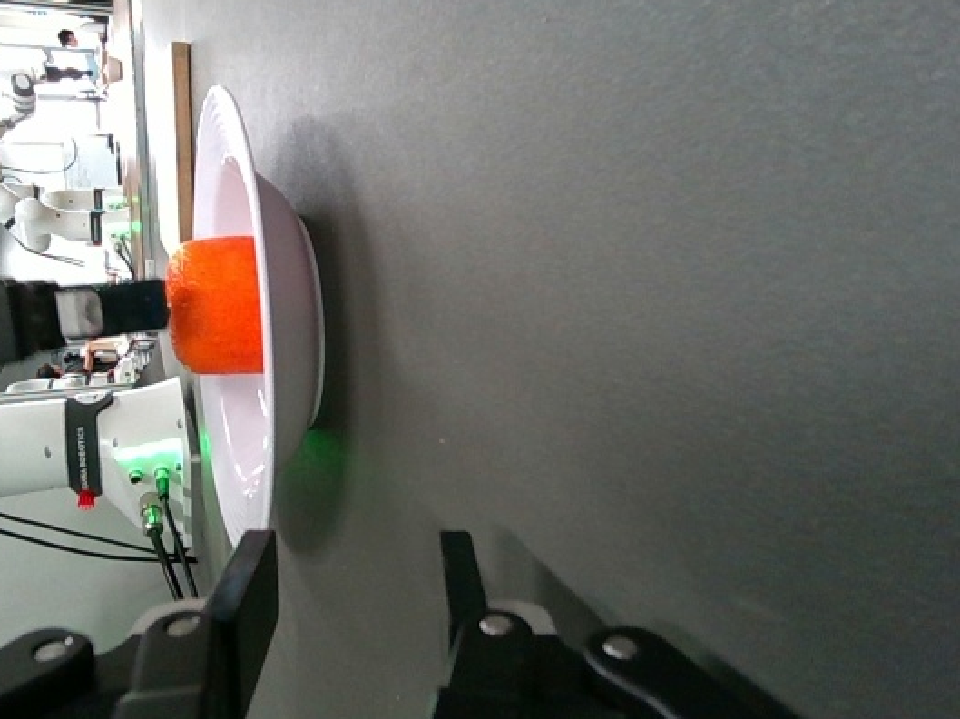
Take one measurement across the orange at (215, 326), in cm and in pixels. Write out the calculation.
True span ≈ 6.0 cm
Edges: (208, 238), (219, 375)
Span in the image = sqrt((219 - 208)^2 + (375 - 238)^2) = 137 px
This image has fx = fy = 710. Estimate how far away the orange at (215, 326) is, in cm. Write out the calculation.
Distance = focal length * true span / span in the image = 710 * 6.0 / 137 = 31.1 cm
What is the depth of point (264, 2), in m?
0.367
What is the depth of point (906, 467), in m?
0.079
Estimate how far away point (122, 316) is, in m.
0.314
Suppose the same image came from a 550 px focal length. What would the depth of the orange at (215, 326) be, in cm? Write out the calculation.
Distance = focal length * true span / span in the image = 550 * 6.0 / 137 = 24.1 cm
